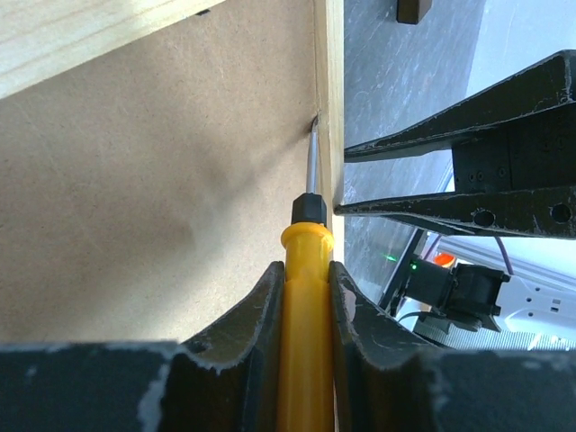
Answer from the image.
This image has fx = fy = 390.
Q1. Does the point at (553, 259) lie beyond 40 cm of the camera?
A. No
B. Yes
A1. B

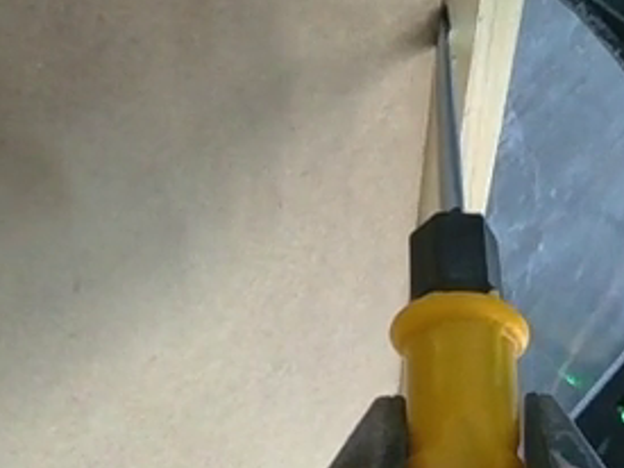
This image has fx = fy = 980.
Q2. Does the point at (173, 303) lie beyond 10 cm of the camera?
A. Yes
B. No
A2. A

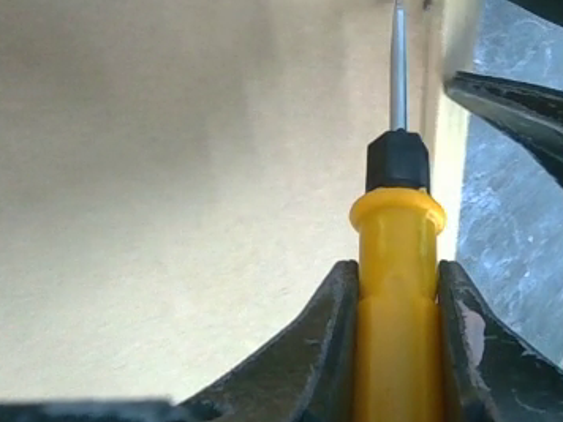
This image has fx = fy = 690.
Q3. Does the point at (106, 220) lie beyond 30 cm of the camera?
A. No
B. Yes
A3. A

